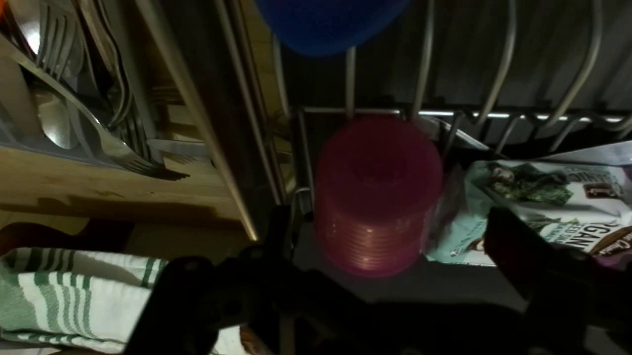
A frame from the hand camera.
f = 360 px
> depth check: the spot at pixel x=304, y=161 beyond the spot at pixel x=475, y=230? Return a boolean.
true
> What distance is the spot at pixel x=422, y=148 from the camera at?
approximately 16.6 cm
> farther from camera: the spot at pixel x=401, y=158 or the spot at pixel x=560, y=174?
the spot at pixel x=560, y=174
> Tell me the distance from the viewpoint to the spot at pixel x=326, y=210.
approximately 17.5 cm
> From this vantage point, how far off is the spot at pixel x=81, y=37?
approximately 22.7 cm
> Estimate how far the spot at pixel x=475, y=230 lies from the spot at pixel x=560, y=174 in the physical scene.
approximately 5.6 cm
